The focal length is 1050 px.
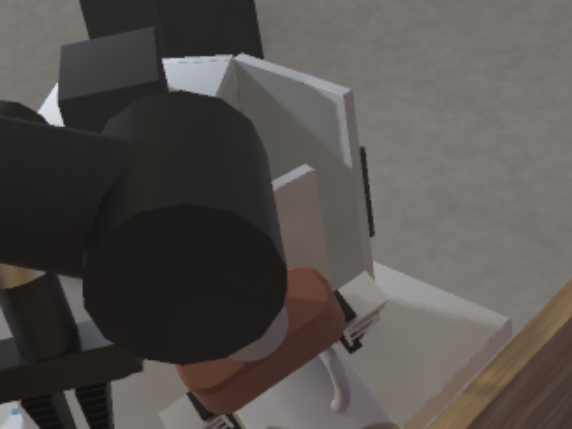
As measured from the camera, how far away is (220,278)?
0.471 meters

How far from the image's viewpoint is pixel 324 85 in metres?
1.078

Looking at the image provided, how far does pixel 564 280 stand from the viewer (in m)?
2.532

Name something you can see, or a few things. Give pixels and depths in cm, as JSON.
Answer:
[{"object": "mug", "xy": [319, 424], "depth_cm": 67.3}, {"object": "box", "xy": [108, 78], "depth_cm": 100.5}]

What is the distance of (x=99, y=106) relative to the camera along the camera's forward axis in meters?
0.992

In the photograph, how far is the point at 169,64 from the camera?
1167 millimetres

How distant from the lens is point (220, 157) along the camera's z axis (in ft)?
1.592
